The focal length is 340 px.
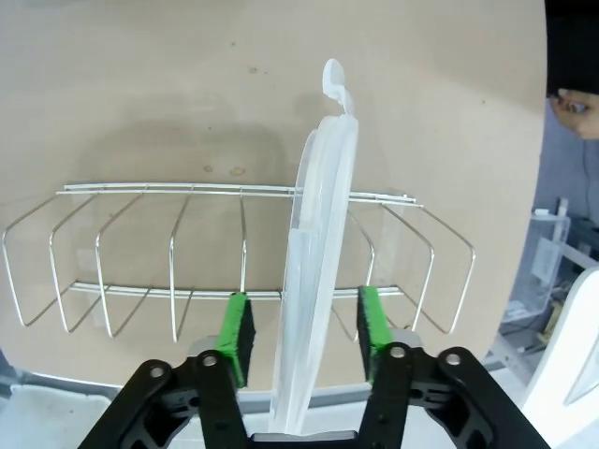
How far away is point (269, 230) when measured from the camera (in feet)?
0.903

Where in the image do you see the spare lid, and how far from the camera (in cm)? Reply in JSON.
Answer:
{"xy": [324, 205], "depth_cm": 10.4}

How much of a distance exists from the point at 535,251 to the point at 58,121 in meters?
1.897

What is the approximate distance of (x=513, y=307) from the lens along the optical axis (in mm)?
1499

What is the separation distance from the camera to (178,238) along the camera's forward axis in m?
0.264

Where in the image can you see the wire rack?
[123, 253]

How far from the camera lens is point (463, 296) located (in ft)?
1.076

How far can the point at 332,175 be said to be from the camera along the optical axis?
10.6 cm

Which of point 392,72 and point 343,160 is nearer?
point 343,160

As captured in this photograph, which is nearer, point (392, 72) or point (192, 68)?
point (192, 68)

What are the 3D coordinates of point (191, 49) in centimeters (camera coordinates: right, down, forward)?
(-8.1, -13.6, 22.0)

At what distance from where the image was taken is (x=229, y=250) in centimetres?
27.5

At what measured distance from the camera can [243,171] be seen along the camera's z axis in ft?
0.844

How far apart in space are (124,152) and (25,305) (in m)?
0.195

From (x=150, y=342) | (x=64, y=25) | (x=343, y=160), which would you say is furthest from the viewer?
(x=150, y=342)

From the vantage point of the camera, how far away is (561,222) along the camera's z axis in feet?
4.533

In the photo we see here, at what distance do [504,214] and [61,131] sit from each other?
422 mm

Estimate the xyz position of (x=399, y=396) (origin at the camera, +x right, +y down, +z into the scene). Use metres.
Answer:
(0.027, 0.044, 0.082)

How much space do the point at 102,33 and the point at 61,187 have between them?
130 mm
